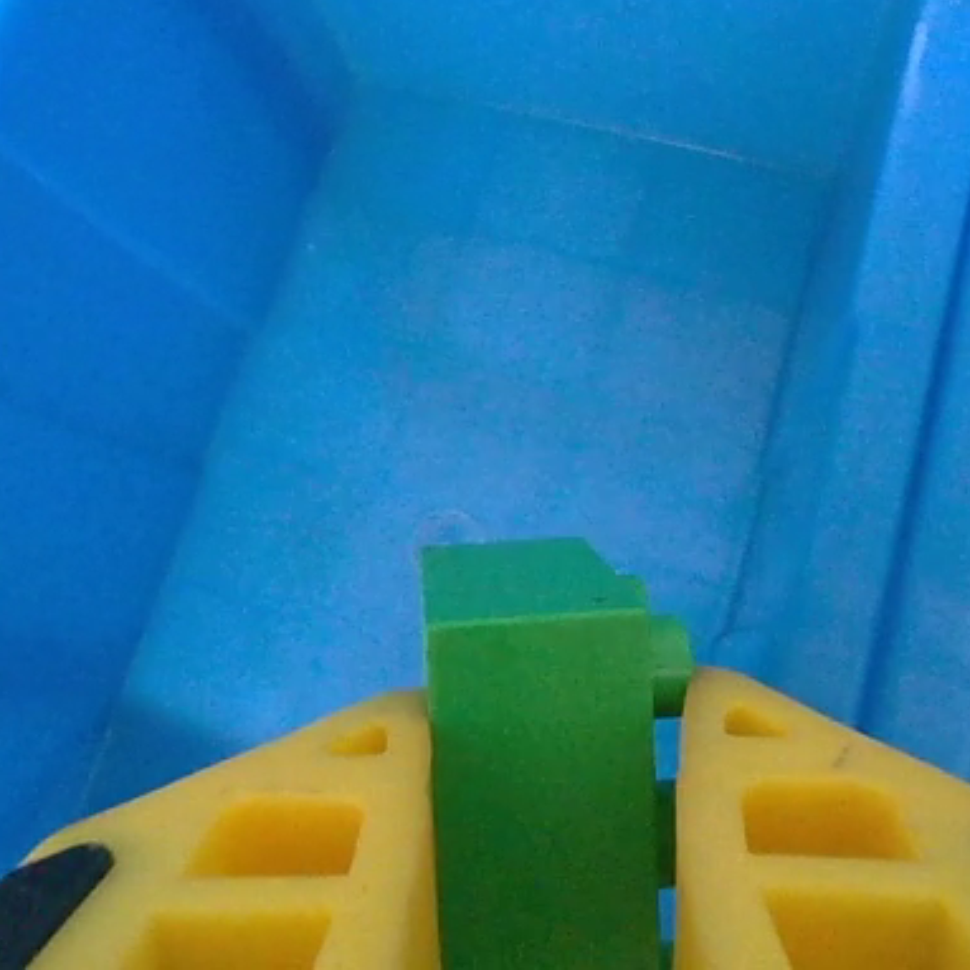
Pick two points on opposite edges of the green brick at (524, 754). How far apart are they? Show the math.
True size ≈ 1.8 cm
Endpoints: (431, 754), (654, 754)
Size in the image = 654 - 431 = 223 px
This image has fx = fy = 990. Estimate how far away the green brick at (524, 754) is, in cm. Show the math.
Distance = focal length * true size / size in the image = 990 * 1.8 / 223 = 8.0 cm
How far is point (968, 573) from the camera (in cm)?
10.8
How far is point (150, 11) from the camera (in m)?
0.180
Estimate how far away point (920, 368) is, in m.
0.115
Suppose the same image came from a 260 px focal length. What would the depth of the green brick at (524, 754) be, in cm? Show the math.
Distance = focal length * true size / size in the image = 260 * 1.8 / 223 = 2.1 cm
